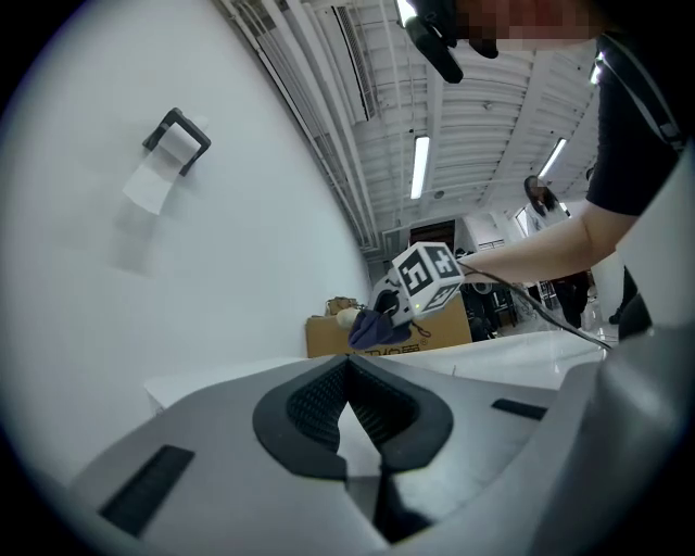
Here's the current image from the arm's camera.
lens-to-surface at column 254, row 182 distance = 646 millimeters
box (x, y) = column 327, row 340
